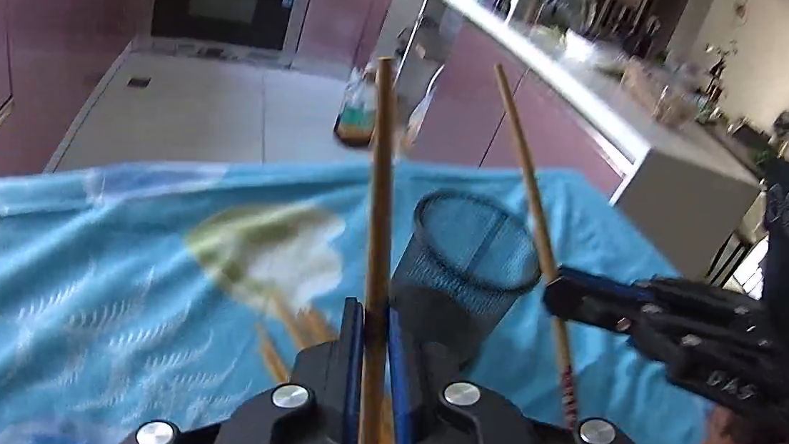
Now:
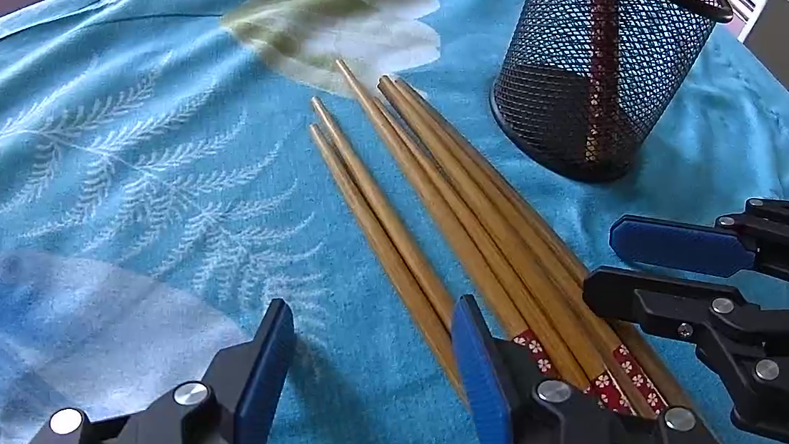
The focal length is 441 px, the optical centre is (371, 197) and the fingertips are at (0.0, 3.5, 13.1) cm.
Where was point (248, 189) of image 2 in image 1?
[221, 389]
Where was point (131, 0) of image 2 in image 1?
[113, 206]
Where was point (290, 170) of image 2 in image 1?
[245, 375]
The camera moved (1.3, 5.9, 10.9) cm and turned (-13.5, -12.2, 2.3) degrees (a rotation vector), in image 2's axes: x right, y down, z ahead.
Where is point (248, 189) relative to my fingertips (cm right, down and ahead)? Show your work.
In image 1: (221, 389)
Lens distortion: too large to triangulate
Depth by eye ≈ 15.6 cm
Right of the camera = (x - centre x) · depth / focal length = (248 - 371) · 15.6 / 441 = -4.4 cm
Down from the camera = (y - centre y) · depth / focal length = (189 - 197) · 15.6 / 441 = -0.3 cm
From the fingertips = (right, down, depth) - fingertips = (-4.4, -0.3, 15.6) - (0.0, 3.5, 13.1) = (-4.4, -3.8, 2.5) cm
Between the fingers? no
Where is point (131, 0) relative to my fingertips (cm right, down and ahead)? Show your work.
In image 1: (113, 206)
Lens distortion: too large to triangulate
Depth by eye ≈ 22.0 cm
Right of the camera ≈ -14.7 cm
Down from the camera ≈ -12.1 cm
From the fingertips = (right, down, depth) - fingertips = (-14.7, -12.1, 22.0) - (0.0, 3.5, 13.1) = (-14.7, -15.6, 8.9) cm
Between the fingers? no
